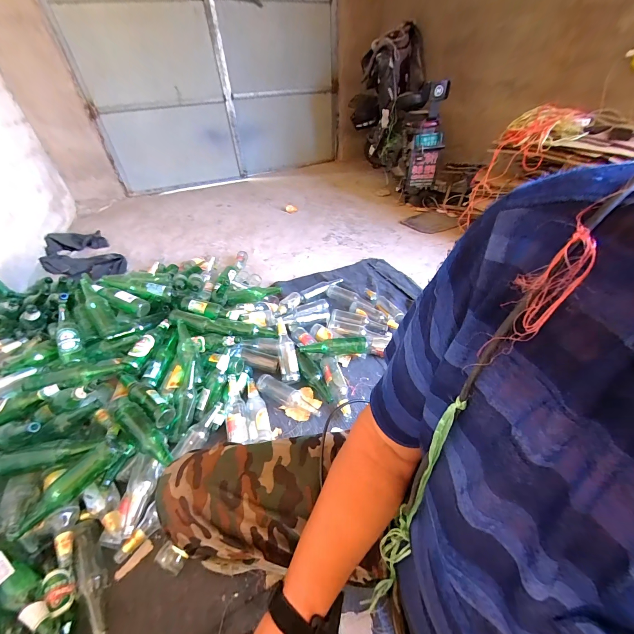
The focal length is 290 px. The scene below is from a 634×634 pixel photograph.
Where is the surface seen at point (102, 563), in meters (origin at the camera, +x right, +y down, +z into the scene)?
(-0.533, 0.613, 0.713)

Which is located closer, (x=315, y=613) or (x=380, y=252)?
(x=315, y=613)

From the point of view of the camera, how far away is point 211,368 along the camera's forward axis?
3.628 feet

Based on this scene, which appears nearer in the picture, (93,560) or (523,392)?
(523,392)

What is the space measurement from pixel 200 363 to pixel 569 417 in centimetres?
113.3

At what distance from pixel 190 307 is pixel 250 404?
19.09 inches

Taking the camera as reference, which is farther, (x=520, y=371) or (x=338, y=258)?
(x=338, y=258)

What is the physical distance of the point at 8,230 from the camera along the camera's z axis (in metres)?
1.671

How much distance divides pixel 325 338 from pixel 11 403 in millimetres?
1018

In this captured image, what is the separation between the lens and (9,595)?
63.1 cm

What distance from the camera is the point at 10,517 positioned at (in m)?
0.689

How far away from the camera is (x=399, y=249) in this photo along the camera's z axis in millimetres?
2070

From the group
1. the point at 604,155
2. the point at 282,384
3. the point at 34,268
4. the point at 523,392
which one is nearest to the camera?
the point at 523,392

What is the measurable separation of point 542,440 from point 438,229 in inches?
95.31

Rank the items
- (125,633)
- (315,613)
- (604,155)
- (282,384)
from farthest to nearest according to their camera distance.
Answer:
(604,155) > (282,384) > (125,633) > (315,613)

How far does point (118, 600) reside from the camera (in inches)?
27.06

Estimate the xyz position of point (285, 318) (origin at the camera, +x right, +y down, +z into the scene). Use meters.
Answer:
(-0.147, 0.007, 1.358)

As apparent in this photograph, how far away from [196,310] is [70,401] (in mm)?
497

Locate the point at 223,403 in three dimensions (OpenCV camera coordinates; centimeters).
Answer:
(-33.1, 30.7, 101.7)

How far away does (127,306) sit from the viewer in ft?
3.664

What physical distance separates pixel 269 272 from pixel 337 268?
1.394ft

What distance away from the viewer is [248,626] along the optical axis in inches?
25.04

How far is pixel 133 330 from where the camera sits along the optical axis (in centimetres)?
106.6
